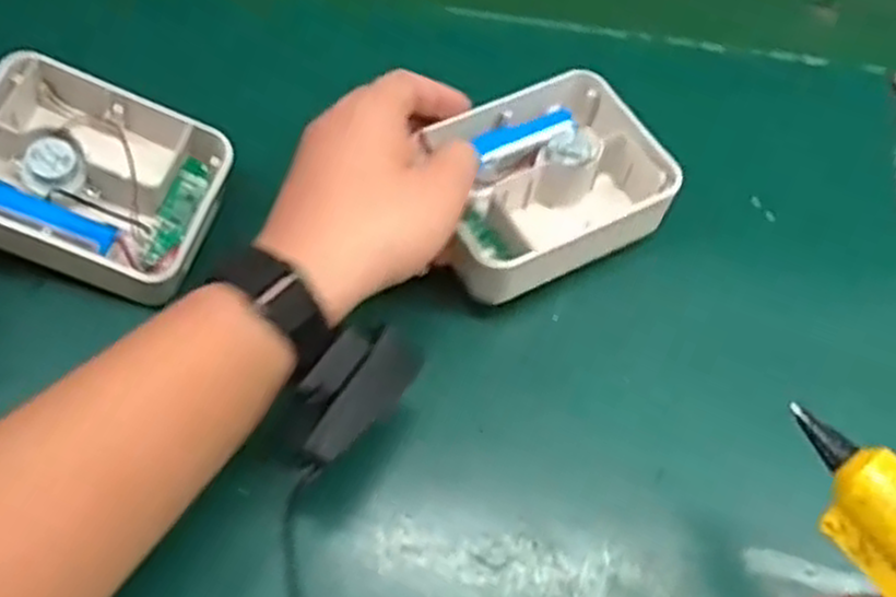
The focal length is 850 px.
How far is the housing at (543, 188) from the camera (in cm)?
47.0
